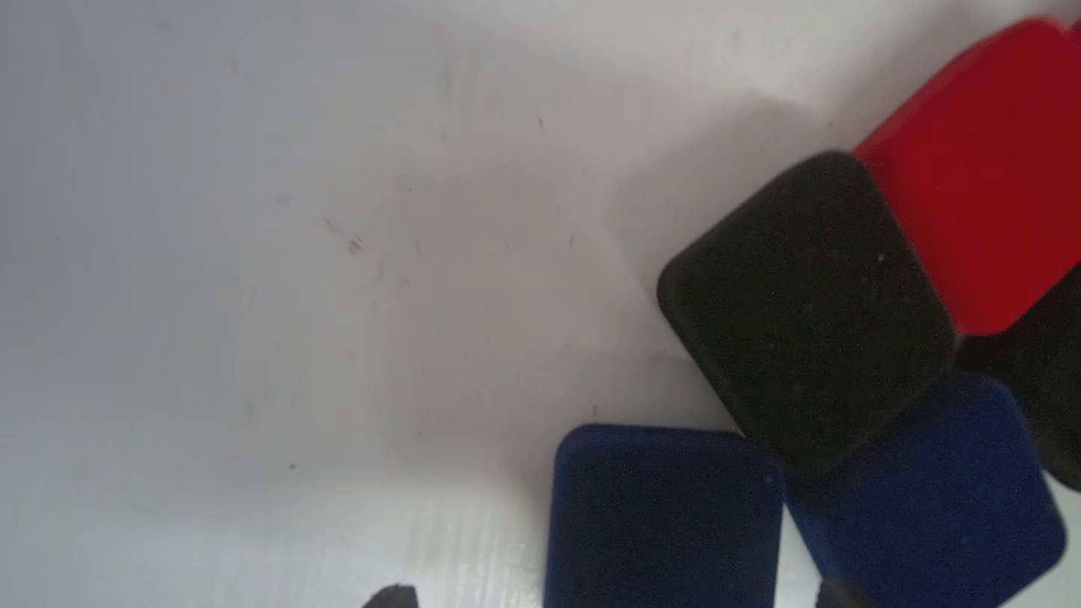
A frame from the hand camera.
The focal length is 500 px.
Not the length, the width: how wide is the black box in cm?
roughly 6 cm

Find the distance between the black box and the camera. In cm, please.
roughly 12 cm

